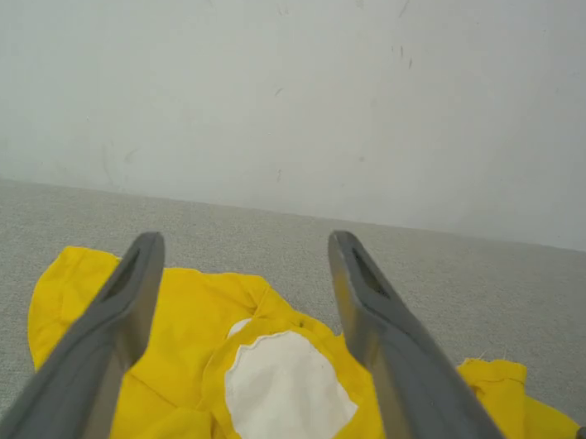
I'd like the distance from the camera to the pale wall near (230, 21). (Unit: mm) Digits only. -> 516
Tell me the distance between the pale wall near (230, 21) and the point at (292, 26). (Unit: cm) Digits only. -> 8.4
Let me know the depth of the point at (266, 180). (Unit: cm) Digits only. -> 64.3
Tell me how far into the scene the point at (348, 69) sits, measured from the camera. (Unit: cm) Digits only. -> 57.8
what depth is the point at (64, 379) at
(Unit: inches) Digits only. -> 2.4
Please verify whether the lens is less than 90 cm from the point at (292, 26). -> yep
